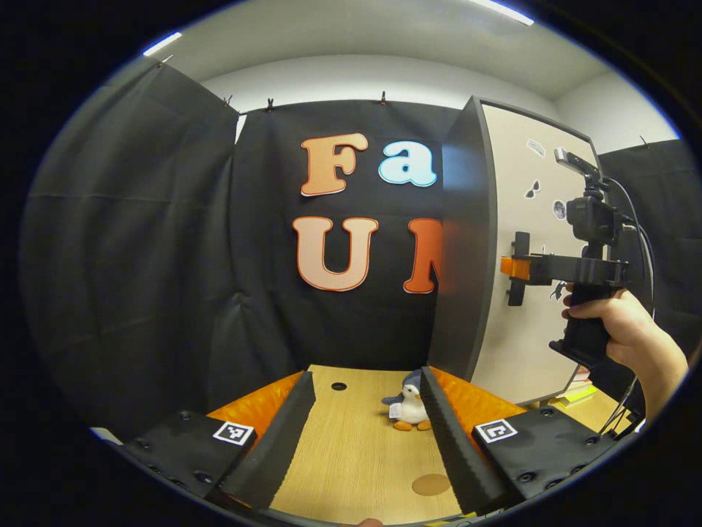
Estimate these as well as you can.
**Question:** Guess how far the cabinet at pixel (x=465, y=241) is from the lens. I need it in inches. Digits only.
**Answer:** 20.2

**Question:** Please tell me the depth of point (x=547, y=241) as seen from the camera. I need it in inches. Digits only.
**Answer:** 14.0

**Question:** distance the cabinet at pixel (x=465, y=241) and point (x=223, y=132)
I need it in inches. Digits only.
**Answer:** 44.2

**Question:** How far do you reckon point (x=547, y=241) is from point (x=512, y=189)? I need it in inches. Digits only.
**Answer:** 5.7

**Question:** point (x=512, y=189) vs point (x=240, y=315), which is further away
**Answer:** point (x=240, y=315)

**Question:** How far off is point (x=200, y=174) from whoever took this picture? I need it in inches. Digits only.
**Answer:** 28.5

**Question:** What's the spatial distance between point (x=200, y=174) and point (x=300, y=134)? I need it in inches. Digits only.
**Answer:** 19.5

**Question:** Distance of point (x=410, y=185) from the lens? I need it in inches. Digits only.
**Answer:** 35.0

